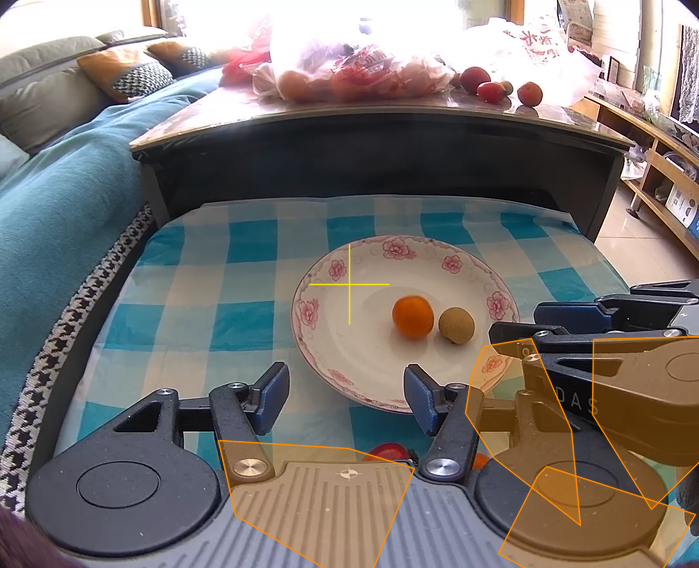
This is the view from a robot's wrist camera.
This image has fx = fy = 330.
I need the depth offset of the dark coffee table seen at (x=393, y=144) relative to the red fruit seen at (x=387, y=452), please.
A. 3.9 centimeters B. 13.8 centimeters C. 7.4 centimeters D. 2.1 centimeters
B

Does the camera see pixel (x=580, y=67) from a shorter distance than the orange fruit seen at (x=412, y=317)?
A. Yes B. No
B

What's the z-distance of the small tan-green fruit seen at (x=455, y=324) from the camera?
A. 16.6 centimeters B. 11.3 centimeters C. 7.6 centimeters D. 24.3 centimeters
D

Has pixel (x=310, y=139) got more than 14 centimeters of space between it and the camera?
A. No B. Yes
B

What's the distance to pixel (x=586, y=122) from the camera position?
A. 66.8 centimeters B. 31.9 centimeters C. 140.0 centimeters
B

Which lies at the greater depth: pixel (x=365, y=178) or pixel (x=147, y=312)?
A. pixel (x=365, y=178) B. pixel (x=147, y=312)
A

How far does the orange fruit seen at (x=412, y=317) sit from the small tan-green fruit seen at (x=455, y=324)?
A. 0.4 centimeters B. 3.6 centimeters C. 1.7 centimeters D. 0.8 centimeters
B

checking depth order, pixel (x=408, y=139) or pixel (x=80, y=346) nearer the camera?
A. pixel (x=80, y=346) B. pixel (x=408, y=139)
A

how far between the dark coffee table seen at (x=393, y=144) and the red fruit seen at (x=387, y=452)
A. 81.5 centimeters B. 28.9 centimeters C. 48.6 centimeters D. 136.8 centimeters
B

